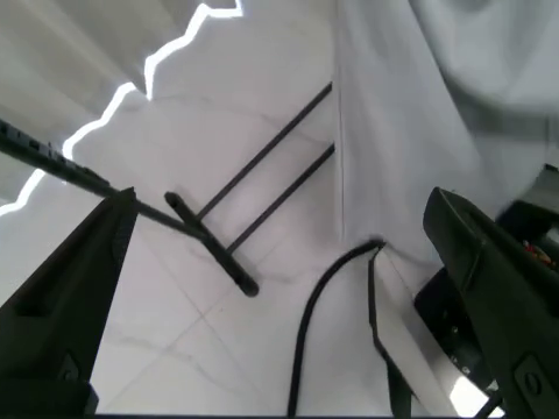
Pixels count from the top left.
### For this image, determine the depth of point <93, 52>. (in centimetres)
about 110.9 centimetres

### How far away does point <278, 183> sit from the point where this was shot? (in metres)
about 1.086 metres

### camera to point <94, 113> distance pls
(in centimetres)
about 125.9 centimetres

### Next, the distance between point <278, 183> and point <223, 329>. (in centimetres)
about 43.4 centimetres

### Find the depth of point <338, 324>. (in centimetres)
about 95.5 centimetres

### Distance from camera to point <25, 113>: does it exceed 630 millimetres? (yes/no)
yes

